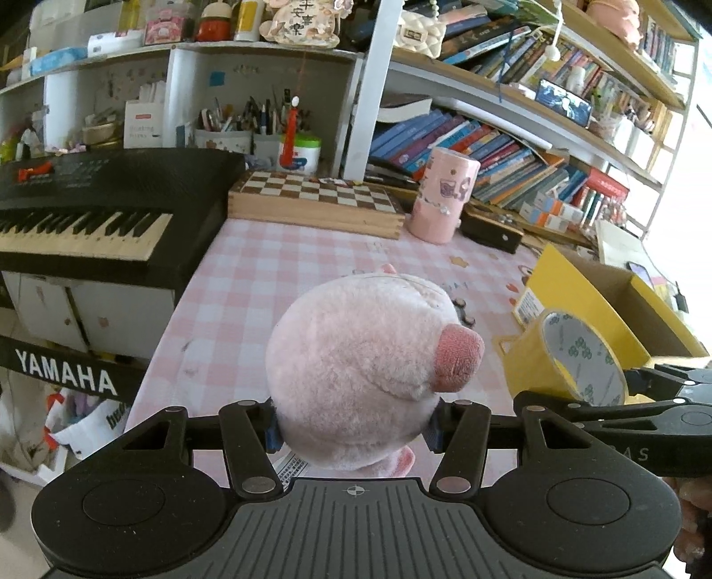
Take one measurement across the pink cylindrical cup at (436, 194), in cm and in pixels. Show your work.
True size ~ 8.1 cm
Opposite edges: (419, 189), (464, 204)
Apparent size = sqrt((464 - 419)**2 + (204 - 189)**2) = 47 px
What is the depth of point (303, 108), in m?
0.736
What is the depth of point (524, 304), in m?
0.417
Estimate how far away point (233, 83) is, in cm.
69.0
